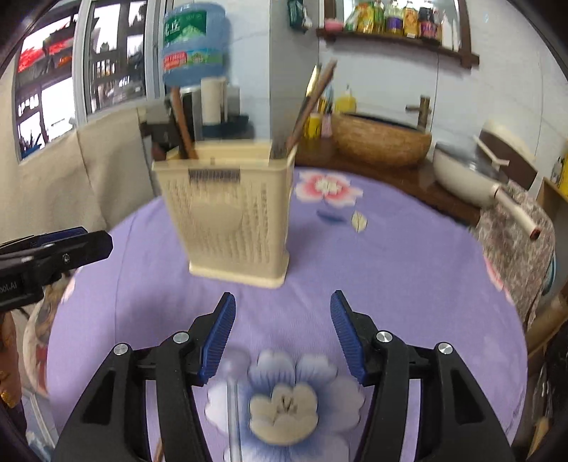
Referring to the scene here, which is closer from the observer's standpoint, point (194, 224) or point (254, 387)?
point (254, 387)

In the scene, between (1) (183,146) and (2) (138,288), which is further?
(2) (138,288)

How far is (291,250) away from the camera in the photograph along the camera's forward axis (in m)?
0.32

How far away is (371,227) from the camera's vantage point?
0.36 m

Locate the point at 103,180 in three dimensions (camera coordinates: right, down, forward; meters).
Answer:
(-0.781, -0.255, 0.675)

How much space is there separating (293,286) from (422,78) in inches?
40.90

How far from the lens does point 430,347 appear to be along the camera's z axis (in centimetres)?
18.1

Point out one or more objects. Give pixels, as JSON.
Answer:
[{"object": "water bottle", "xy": [193, 42]}]

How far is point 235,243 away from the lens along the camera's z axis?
0.760 ft

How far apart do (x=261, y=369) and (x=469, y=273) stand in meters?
0.33

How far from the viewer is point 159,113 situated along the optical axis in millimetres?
649

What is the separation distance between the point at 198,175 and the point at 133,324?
19.6 centimetres

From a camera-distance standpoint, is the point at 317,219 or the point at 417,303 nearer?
the point at 417,303

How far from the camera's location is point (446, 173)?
483 mm

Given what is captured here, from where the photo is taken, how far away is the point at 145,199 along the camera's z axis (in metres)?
0.91

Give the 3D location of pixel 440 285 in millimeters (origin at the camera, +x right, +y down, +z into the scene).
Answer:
(223, 65, 248)

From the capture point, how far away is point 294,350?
0.655 feet

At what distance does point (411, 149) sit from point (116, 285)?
790 mm
